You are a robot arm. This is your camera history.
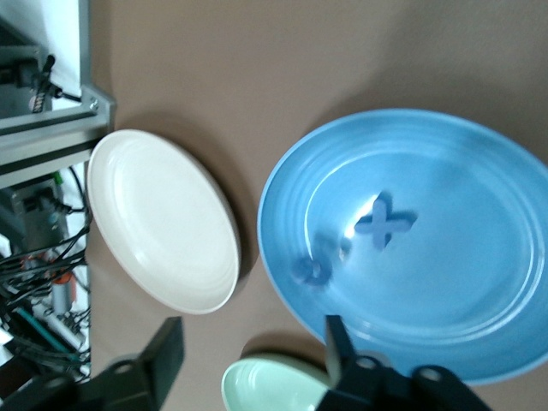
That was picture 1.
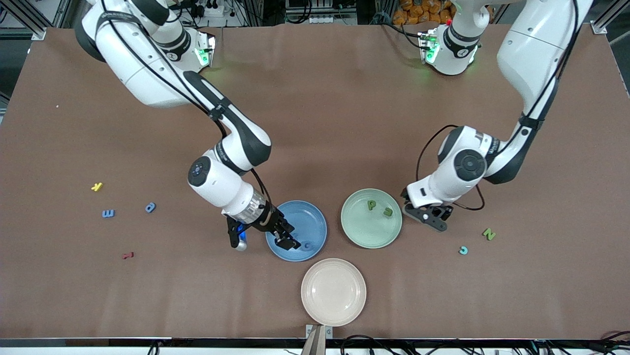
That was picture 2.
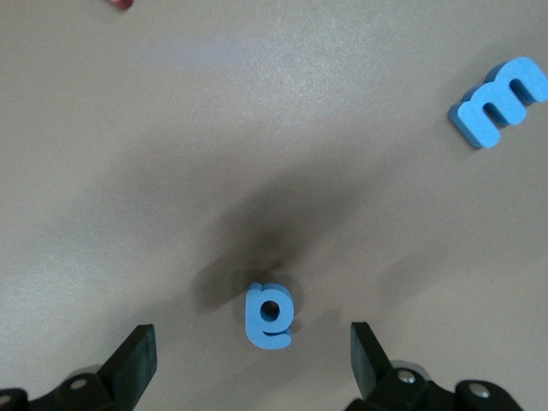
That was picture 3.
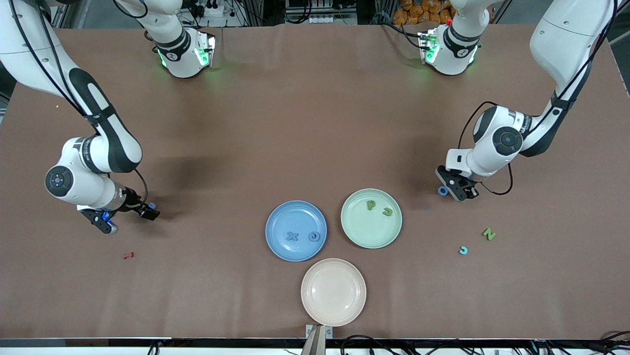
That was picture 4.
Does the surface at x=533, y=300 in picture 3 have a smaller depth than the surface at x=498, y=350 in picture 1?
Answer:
yes
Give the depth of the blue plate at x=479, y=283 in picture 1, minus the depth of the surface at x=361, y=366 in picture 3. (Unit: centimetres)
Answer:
7.7
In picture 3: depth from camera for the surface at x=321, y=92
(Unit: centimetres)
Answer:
14.4
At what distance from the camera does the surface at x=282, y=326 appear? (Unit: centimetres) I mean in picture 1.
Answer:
32.9
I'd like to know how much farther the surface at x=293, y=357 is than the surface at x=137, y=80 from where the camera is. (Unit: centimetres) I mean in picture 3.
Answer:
2.5
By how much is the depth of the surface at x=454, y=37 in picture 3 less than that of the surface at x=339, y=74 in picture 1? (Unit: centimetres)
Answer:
6.6
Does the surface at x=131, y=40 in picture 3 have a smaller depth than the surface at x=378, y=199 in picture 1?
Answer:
yes
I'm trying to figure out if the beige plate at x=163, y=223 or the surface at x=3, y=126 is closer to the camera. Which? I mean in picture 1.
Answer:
surface at x=3, y=126
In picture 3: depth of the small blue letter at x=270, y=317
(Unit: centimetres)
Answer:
15.5
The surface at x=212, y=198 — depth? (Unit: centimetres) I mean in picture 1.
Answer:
29.3
